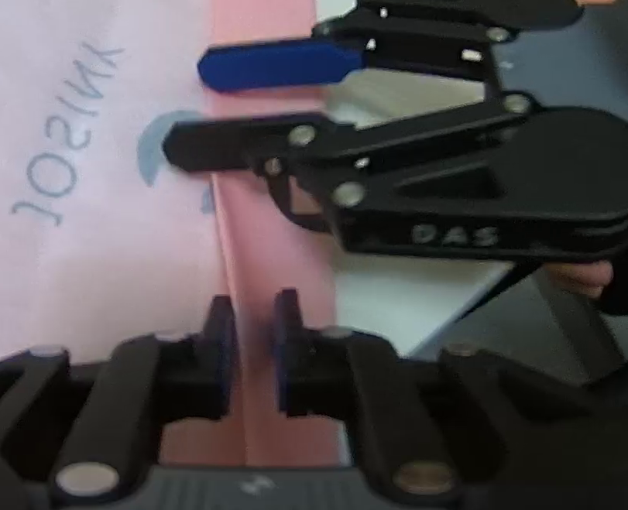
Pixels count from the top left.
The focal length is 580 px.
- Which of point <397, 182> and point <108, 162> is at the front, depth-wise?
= point <397, 182>
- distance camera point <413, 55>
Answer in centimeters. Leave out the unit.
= 20
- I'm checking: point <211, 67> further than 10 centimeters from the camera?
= yes
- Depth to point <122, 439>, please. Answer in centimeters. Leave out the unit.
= 7
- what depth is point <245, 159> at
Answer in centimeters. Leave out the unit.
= 17
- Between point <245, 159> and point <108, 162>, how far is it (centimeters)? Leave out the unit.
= 5
